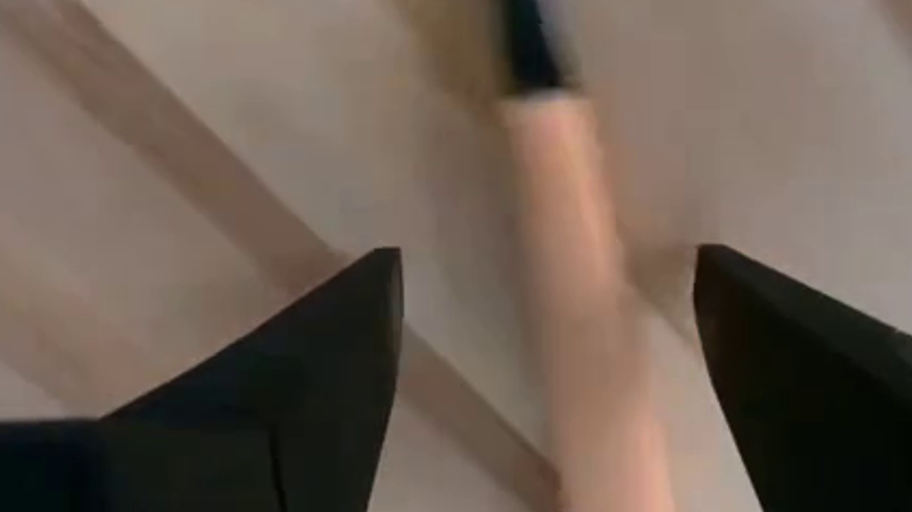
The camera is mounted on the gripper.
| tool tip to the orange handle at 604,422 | 3.6 cm. |
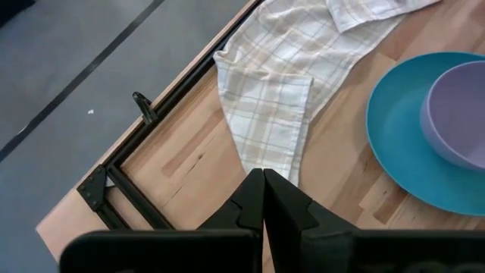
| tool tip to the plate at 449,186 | 38.1 cm. |
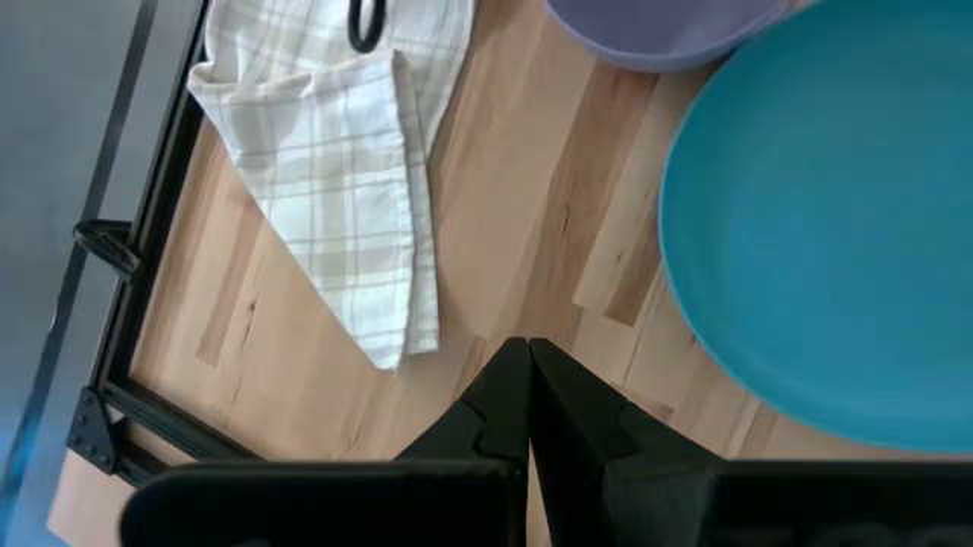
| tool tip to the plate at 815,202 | 27.6 cm. |
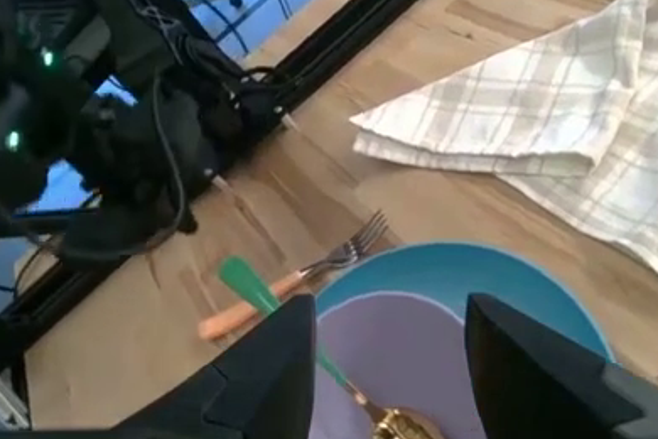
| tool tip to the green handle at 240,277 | 26.3 cm. |
